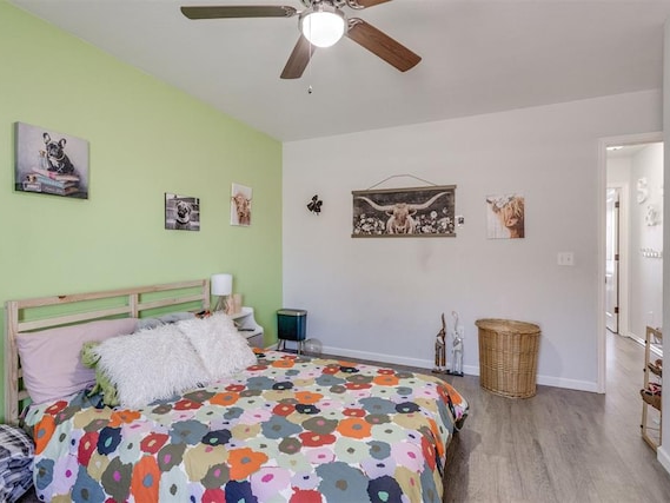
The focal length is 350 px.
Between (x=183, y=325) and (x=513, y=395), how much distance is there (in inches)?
108

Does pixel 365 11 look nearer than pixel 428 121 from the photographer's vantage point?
Yes

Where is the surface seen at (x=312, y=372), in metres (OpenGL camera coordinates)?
(-0.15, -0.80, -2.31)

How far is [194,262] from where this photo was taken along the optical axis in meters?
3.10

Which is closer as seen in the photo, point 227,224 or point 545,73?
point 545,73

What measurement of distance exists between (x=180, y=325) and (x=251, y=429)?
0.99 meters

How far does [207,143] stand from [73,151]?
4.07 feet

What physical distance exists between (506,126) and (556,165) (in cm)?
58

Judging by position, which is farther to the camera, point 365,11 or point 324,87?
point 324,87

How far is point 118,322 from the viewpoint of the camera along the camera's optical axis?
2.22 meters

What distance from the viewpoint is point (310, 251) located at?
4304 millimetres

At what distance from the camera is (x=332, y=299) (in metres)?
4.20

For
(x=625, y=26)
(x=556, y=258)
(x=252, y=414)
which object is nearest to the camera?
(x=252, y=414)

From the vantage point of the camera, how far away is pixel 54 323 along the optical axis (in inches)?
79.7

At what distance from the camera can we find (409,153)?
3.83 m

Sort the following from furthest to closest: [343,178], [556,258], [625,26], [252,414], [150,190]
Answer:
[343,178] → [556,258] → [150,190] → [625,26] → [252,414]

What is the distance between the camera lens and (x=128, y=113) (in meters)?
2.50

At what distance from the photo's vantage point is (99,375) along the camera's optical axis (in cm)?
182

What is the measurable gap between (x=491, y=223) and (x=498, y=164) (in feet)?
1.89

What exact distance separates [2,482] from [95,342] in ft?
2.30

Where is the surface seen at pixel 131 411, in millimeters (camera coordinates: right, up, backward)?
(-1016, -796, -1709)

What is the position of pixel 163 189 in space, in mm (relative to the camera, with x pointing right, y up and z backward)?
(-1394, 504, -2786)

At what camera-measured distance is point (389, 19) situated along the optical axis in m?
2.04
